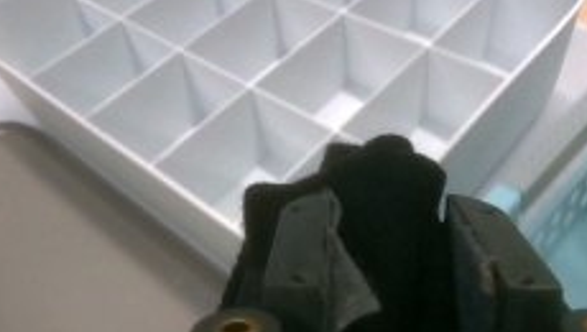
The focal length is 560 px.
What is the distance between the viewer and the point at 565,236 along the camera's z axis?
0.875 feet

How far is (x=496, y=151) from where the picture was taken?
0.291 meters

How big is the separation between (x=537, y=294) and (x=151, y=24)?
1.199 ft

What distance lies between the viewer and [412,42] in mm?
312

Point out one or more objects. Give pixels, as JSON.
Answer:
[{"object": "white compartment box", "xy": [47, 80]}, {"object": "bunched black cloth", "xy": [399, 317]}]

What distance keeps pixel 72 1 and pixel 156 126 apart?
12.6 centimetres

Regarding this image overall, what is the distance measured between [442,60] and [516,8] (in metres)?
0.075

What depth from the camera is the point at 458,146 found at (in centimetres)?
23.3

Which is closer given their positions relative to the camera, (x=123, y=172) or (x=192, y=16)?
(x=123, y=172)

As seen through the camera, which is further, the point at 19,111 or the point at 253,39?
the point at 19,111

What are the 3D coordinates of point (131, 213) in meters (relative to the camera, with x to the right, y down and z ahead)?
(-0.095, 0.028, 0.335)

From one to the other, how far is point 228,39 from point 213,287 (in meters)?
0.164

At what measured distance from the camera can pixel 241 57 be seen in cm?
38.3

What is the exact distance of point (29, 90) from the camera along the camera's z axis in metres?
0.314

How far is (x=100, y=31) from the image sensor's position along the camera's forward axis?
0.368m

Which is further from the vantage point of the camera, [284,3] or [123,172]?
[284,3]

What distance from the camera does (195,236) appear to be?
284mm

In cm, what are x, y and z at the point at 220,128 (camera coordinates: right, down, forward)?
(-3.8, -2.0, 30.5)
